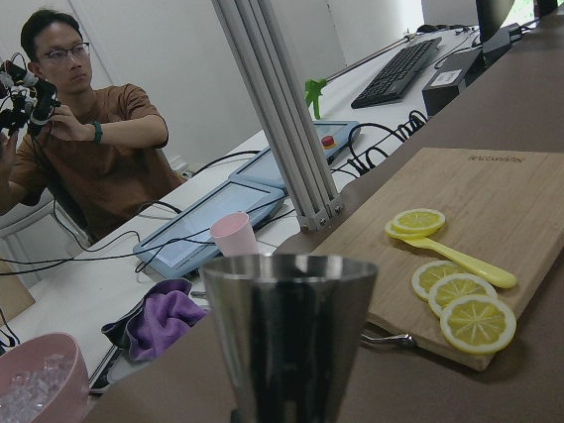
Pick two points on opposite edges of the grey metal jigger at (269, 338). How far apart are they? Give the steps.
Real span ≈ 4.0 cm
Edge pixels: (219, 338), (359, 338)
Span in pixels = 359 − 219 = 140 px
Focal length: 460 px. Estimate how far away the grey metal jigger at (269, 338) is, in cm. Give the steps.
Depth = focal length × real span / span in pixels = 460 × 4.0 / 140 = 13.1 cm
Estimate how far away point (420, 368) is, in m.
0.399
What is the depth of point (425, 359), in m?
0.405
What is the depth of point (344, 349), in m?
0.128
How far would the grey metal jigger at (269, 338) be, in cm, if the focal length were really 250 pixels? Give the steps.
Depth = focal length × real span / span in pixels = 250 × 4.0 / 140 = 7.1 cm
